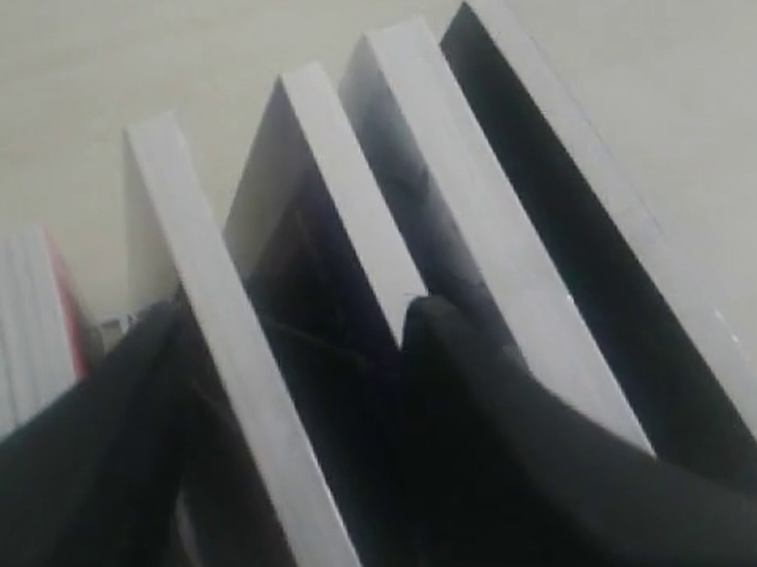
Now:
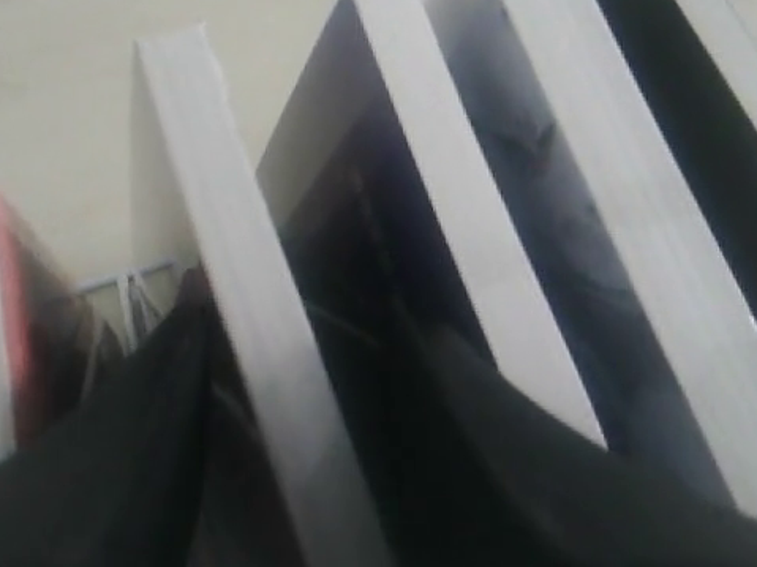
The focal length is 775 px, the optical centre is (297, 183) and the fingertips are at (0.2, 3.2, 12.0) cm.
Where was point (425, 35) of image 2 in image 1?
[339, 115]
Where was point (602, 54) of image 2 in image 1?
[467, 130]
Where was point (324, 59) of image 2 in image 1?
[270, 132]
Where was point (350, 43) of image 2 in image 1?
[285, 121]
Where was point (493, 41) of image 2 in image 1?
[388, 121]
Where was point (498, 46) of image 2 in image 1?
[392, 125]
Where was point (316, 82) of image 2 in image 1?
[267, 150]
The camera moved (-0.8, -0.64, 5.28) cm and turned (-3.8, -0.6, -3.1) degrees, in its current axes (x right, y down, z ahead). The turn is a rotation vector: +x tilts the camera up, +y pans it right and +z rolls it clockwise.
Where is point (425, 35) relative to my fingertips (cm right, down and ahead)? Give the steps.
Same point in image 1: (339, 115)
Lens distortion: small
Without the rotation = (339, 115) rotated by (3.8, 0.6, 3.1) degrees = (353, 65)
Parallax in x = 353 − 425 = -72 px
Pixels from centre = 353 − 297 = 56 px
Depth = (focal length × move right − pixels from centre × move ahead) / parallax = (775 × (-0.8) − 56 × 5.28) / (-72) = (-620 − 295.68) / (-72) = -915.68 / (-72) = 12.7 cm
Right of the camera = (x − centre x) × depth / focal length = (425 − 297) × 12.7 / 775 = 2.1 cm
Down from the camera = (y − centre y) × depth / focal length = (35 − 183) × 12.7 / 775 = -2.4 cm
From the fingertips = (right, down, depth) − fingertips = (2.1, -2.4, 12.7) − (0.2, 3.2, 12.0) = (1.9, -5.6, 0.7) cm
Would the fingertips close on that exact spot? no
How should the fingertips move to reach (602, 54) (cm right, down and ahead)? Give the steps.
Same point in image 1: (467, 130)
Lens distortion: small
Without the rotation = (467, 130) rotated by (3.8, 0.6, 3.1) degrees = (481, 87)
Parallax in x = 481 − 602 = -121 px
Pixels from centre = 481 − 297 = 184 px
Depth = (focal length × move right − pixels from centre × move ahead) / parallax = (775 × (-0.8) − 184 × 5.28) / (-121) = (-620 − 971.52) / (-121) = -1591.52 / (-121) = 13.2 cm
Right of the camera = (x − centre x) × depth / focal length = (602 − 297) × 13.2 / 775 = 5.2 cm
Down from the camera = (y − centre y) × depth / focal length = (54 − 183) × 13.2 / 775 = -2.2 cm
From the fingertips = (right, down, depth) − fingertips = (5.2, -2.2, 13.2) − (0.2, 3.2, 12.0) = (5.0, -5.4, 1.2) cm
Would the fingertips close on that exact spot? no
